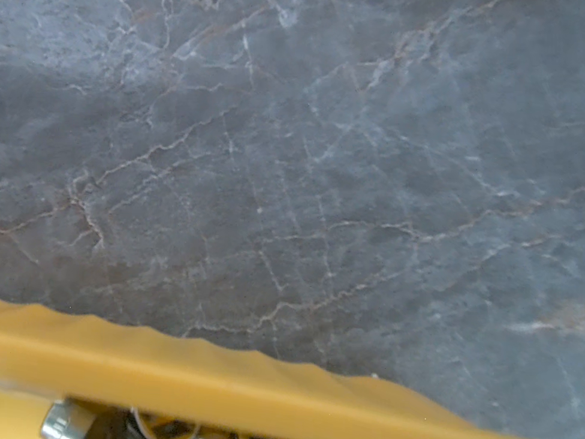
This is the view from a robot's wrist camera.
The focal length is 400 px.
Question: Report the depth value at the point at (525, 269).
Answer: The camera is 14.6 centimetres from the point at (525, 269).

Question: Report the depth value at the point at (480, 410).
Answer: The camera is 14.1 centimetres from the point at (480, 410).

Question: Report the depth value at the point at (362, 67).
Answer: The camera is 13.4 centimetres from the point at (362, 67).

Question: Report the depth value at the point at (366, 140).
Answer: The camera is 13.4 centimetres from the point at (366, 140).

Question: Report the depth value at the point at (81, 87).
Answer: The camera is 11.1 centimetres from the point at (81, 87).

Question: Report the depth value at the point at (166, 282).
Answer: The camera is 11.7 centimetres from the point at (166, 282).

